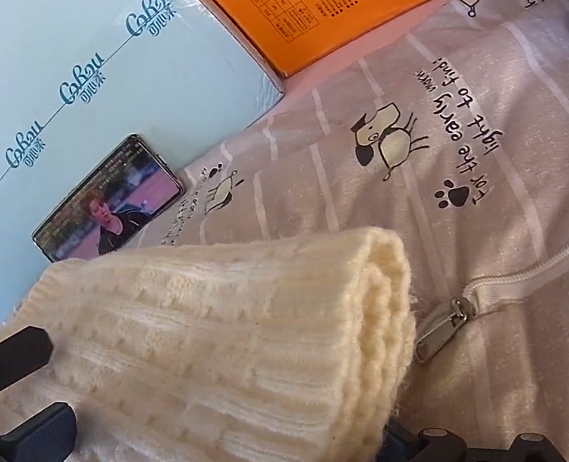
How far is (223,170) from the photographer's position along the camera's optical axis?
0.375m

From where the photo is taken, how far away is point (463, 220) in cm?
17.4

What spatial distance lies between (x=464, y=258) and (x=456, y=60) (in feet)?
0.404

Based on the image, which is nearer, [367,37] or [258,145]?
[258,145]

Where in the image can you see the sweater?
(220, 353)

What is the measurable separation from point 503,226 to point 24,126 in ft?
1.306

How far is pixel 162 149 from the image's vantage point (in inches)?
16.08

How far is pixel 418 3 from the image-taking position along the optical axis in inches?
15.01

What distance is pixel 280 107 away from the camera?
0.398 metres

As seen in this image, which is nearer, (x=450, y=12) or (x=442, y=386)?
(x=442, y=386)

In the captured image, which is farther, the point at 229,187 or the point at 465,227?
the point at 229,187

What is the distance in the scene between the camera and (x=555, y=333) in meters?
0.118

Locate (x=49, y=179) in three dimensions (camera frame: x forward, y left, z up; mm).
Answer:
(394, 229, 58)

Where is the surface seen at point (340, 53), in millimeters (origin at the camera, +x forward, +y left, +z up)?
(414, -61, 177)

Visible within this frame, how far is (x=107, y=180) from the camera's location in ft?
1.313

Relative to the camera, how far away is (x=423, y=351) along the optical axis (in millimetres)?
145

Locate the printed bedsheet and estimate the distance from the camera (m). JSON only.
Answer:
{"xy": [518, 145], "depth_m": 0.179}

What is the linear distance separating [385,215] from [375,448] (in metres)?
0.126

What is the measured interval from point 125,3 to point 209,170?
0.172 m
